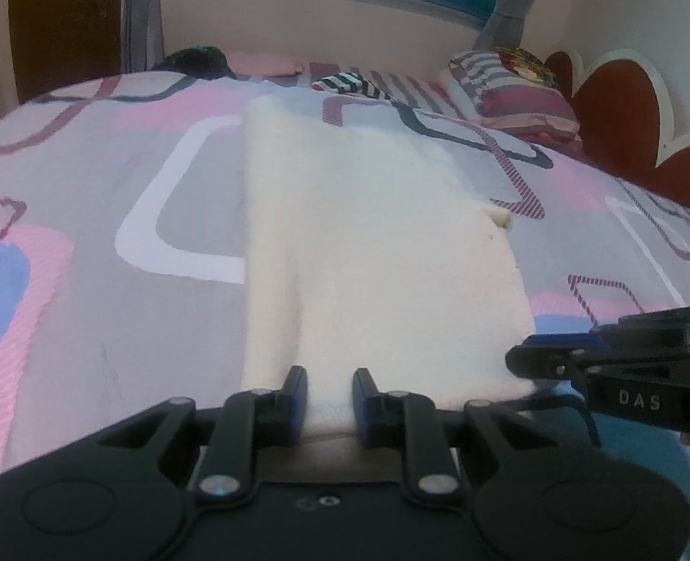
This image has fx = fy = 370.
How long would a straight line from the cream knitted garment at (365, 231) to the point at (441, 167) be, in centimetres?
Roughly 12.2 cm.
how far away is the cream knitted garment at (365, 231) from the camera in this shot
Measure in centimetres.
21.5 cm, roughly.
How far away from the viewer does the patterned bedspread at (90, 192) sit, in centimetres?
I'd say 23.0 cm.
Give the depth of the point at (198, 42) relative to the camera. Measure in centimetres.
I'd say 146.6 cm.
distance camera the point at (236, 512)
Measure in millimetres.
51 mm, roughly.
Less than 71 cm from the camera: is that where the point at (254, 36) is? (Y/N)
N.
